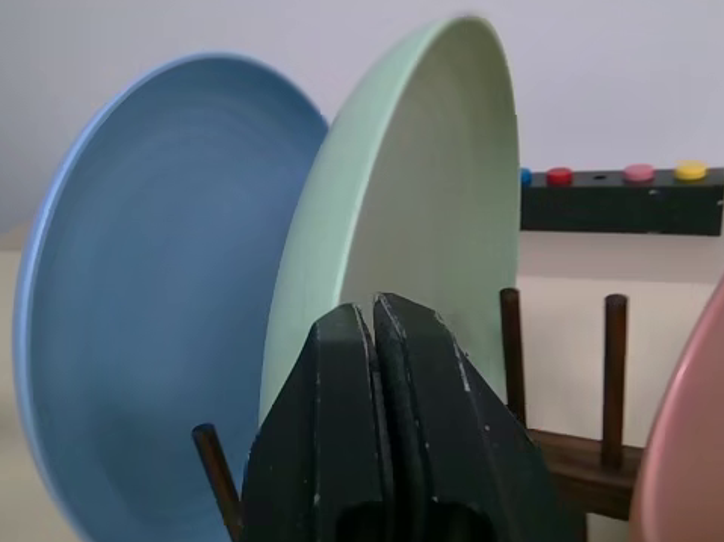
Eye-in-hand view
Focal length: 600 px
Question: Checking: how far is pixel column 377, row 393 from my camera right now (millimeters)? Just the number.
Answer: 74

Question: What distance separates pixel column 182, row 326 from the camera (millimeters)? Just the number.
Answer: 213

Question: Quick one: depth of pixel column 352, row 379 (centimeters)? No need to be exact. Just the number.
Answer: 7

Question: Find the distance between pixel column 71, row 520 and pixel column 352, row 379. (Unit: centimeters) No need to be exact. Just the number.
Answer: 13

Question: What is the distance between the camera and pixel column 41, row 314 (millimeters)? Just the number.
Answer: 153

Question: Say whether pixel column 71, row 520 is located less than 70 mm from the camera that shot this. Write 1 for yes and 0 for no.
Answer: 0

